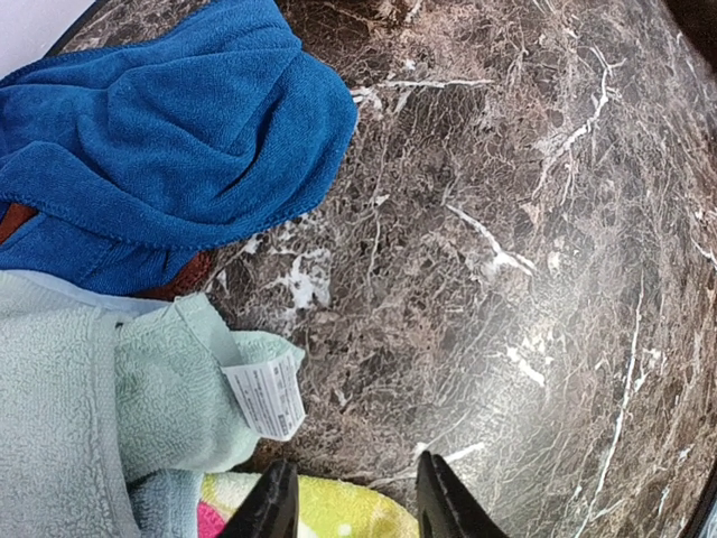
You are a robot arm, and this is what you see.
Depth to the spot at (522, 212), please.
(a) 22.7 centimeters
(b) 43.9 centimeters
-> a
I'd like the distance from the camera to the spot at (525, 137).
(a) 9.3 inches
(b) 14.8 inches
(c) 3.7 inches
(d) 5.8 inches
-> a
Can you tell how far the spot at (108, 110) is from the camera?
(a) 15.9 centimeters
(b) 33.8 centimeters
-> a
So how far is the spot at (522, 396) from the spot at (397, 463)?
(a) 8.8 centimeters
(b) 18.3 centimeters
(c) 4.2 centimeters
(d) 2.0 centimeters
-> a
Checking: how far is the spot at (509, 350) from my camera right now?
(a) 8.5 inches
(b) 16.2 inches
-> a
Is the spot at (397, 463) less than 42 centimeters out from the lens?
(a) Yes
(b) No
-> a
